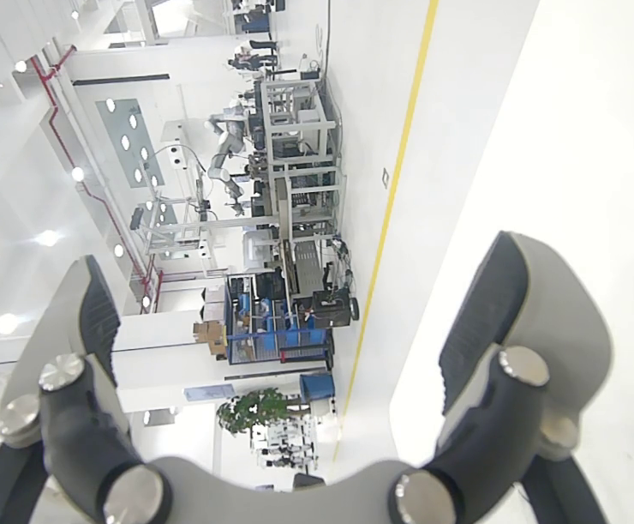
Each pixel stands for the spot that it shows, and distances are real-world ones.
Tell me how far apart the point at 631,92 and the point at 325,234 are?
4.510 meters

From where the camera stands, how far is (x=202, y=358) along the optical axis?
5628 mm

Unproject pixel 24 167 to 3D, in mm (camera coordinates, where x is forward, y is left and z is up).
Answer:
(4717, 3981, 1284)

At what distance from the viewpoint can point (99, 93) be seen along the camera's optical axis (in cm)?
557.7

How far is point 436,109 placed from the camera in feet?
6.560

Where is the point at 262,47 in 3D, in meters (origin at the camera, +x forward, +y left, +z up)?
(5.133, 0.795, 3.072)

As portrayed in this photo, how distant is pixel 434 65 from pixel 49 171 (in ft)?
18.314

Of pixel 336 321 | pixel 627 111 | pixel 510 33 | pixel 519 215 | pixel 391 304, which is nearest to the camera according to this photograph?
pixel 627 111

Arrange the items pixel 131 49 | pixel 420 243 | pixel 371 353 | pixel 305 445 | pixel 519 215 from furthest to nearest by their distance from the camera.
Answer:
1. pixel 305 445
2. pixel 131 49
3. pixel 371 353
4. pixel 420 243
5. pixel 519 215

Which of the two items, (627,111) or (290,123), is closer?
(627,111)

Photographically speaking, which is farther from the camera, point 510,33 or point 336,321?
point 336,321

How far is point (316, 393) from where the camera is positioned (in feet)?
18.726

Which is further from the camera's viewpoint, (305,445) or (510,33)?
(305,445)

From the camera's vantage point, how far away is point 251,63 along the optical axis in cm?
517.3

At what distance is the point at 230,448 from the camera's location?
6.745m

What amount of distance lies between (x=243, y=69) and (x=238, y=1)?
94.7 centimetres

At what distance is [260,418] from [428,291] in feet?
14.947

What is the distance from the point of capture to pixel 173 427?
6.816 metres

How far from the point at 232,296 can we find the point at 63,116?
371.6 centimetres

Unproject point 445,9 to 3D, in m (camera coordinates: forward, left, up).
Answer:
(1.815, -0.613, 1.232)

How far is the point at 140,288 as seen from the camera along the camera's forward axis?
21.799ft

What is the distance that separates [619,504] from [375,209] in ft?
9.764

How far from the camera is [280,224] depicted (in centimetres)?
443.3
